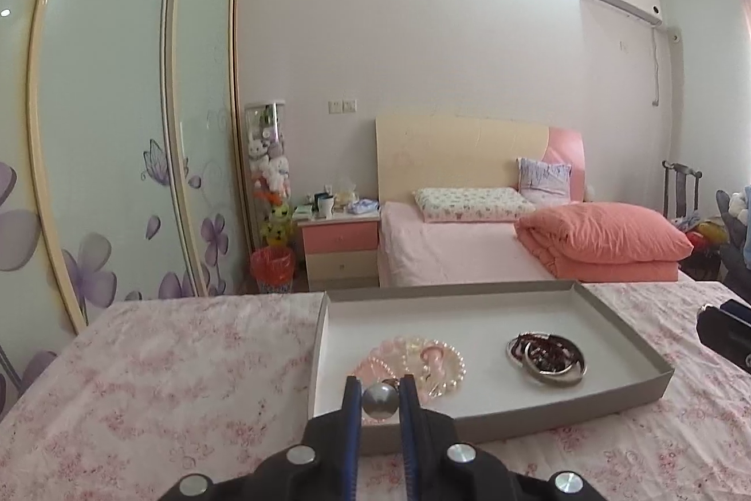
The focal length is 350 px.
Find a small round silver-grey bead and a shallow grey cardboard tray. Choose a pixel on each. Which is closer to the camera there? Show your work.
Small round silver-grey bead: at (380, 404), depth ≈ 12.4 cm
Shallow grey cardboard tray: at (631, 395), depth ≈ 24.0 cm
Comparison: 12.4 < 24.0
Answer: small round silver-grey bead
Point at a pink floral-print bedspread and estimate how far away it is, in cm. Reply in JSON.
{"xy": [153, 386], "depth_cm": 30.1}
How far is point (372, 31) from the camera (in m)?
1.759
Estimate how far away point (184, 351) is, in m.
0.359
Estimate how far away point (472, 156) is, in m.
2.097
